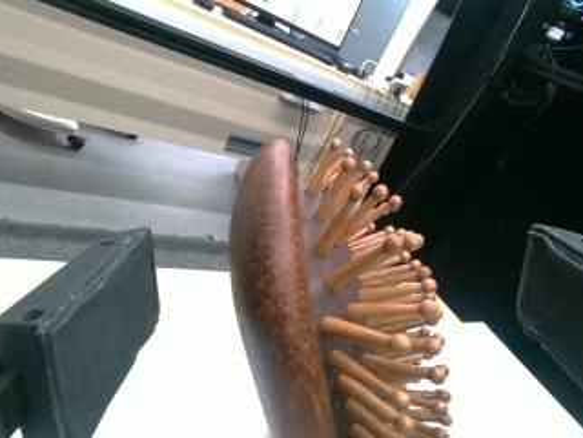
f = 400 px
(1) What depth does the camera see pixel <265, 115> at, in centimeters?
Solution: 139.0
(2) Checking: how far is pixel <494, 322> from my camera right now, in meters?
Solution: 1.290
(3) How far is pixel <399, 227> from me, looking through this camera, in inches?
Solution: 56.5
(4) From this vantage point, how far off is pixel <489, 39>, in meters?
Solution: 1.175
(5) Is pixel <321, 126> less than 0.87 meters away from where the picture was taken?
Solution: No.
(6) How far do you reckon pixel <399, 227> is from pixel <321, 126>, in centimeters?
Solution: 47.4
